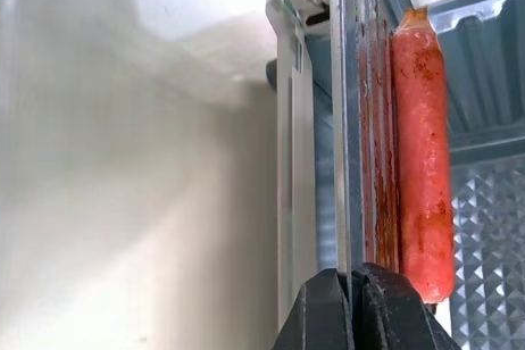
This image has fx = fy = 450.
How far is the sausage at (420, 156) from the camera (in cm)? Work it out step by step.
Actual size: about 1.6 cm
Edge pixels: (397, 157), (447, 155)
Size in pixels = sqrt((447 - 397)^2 + (157 - 155)^2) = 50 px
Depth = focal length * actual size / size in pixels = 450 * 1.6 / 50 = 14.4 cm
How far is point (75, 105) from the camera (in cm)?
15.6
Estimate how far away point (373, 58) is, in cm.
13.4
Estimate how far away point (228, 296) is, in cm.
21.8
